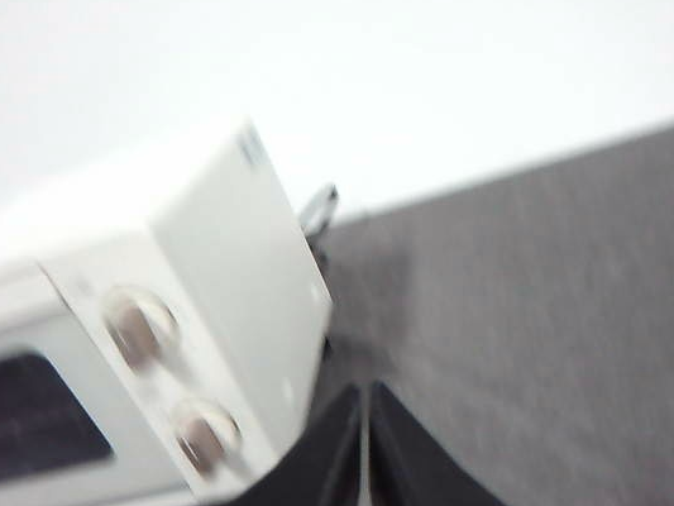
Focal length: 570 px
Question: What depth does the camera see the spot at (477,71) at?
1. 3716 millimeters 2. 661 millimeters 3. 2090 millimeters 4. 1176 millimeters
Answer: 2

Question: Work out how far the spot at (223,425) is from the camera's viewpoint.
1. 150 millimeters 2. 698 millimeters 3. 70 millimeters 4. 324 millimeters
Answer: 4

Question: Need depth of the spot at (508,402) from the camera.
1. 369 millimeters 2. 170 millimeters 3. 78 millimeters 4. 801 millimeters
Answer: 1

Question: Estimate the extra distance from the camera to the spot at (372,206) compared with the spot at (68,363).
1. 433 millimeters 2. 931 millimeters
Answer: 1

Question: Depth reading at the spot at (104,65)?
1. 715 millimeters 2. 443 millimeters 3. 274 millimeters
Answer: 1

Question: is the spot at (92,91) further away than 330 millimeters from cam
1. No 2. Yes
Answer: 2

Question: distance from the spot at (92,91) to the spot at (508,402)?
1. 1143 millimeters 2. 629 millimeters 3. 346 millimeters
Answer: 2

